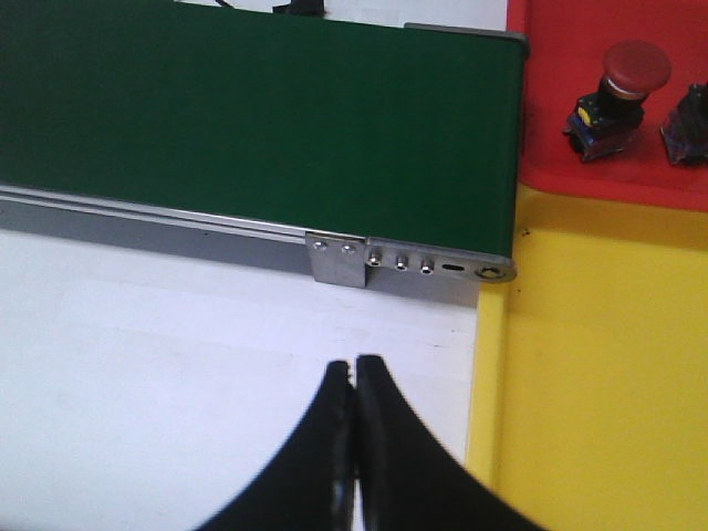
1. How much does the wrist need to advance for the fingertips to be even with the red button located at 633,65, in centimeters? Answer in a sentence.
In the pointing direction, the distance still to close between the jaws and the red button located at 633,65 is 23.5 cm.
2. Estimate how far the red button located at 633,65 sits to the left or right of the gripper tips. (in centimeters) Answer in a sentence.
Seen from the wrist camera, the red button located at 633,65 is offset from the fingertips by 15.7 cm right.
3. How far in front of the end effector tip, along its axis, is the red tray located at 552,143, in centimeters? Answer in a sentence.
Along the tool axis, the red tray located at 552,143 sits beyond the tool tip by 29.1 cm.
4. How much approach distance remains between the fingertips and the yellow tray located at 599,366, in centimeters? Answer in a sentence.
The approach depth from the fingertips to the yellow tray located at 599,366 is about 18.1 cm.
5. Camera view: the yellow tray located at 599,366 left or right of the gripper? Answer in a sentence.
Relative to the end effector, the yellow tray located at 599,366 falls on the right.
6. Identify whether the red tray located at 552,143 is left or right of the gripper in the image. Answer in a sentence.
Relative to my fingers, the red tray located at 552,143 is on my right.
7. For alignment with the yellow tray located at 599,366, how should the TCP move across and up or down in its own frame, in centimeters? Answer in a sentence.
The alignment correction needed for the yellow tray located at 599,366 in the gripper's frame is 14.1 cm right and 10.4 cm down.
